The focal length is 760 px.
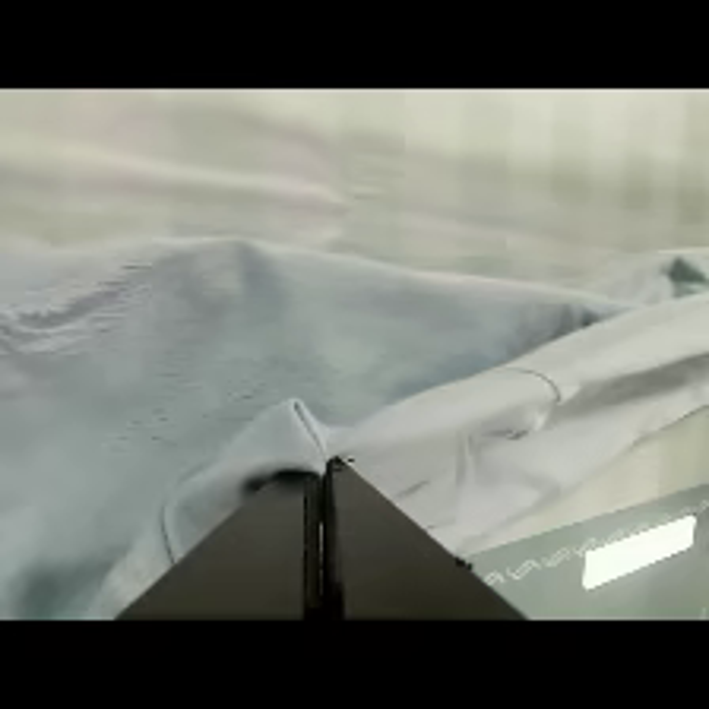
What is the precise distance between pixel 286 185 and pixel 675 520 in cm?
41.2

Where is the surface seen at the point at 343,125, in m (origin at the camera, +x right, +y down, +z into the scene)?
(0.005, -0.102, 0.321)

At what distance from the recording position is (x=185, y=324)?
0.924 feet

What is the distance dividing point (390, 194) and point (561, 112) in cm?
14.2

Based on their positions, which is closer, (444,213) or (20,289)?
(20,289)

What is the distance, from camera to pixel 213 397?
0.291m

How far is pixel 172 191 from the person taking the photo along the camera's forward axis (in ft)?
0.894

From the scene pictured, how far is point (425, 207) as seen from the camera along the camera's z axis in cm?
35.6

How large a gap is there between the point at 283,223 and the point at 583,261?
218 millimetres

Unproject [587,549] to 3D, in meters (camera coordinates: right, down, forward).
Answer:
(0.162, 0.116, 0.480)

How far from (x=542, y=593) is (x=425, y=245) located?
229 mm

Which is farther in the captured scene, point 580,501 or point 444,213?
point 580,501

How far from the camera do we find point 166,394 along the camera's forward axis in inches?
10.94

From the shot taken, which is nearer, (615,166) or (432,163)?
(432,163)

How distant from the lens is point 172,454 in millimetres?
279

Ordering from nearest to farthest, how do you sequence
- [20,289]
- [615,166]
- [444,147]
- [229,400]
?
1. [20,289]
2. [229,400]
3. [444,147]
4. [615,166]

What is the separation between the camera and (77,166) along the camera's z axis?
9.84 inches

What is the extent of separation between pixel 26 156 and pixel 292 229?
106 mm

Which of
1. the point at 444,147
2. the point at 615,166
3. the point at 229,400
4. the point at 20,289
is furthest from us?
the point at 615,166

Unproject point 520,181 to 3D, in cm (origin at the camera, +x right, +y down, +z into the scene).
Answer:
(10.0, -9.7, 40.1)

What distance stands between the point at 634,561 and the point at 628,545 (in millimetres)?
17

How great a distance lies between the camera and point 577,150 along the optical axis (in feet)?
1.416

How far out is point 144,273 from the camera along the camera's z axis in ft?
0.879
